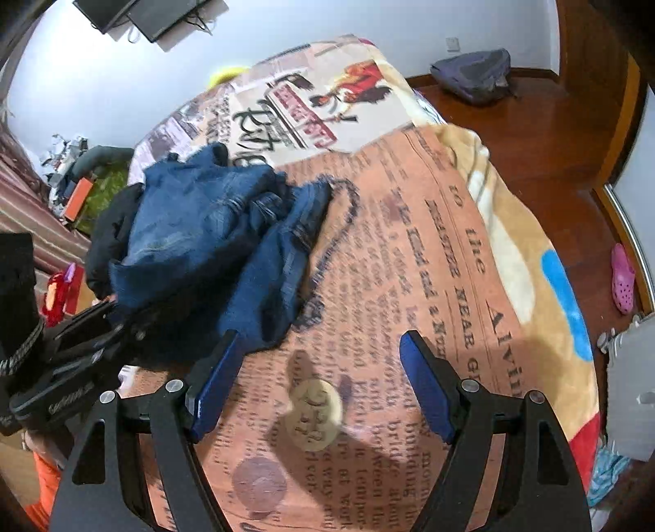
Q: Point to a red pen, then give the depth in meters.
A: no red pen in this image
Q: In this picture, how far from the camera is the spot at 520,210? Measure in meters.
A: 0.184 m
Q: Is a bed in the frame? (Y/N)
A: Y
